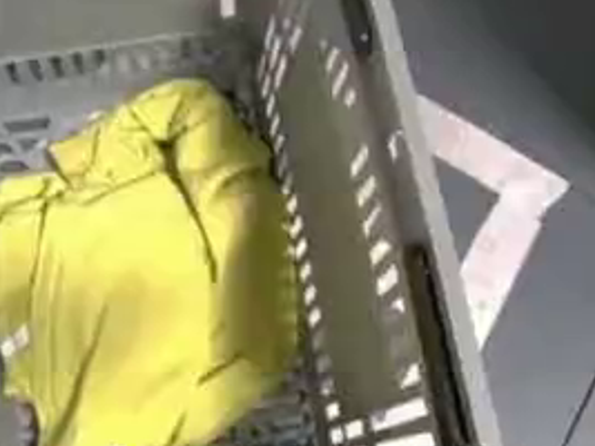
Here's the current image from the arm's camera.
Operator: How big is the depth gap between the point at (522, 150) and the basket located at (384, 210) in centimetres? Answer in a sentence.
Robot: That's about 26.2 cm.
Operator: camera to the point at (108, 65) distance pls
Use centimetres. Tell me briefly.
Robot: Looks like 58.8 cm.
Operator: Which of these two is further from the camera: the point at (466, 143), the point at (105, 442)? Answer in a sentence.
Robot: I think the point at (466, 143).
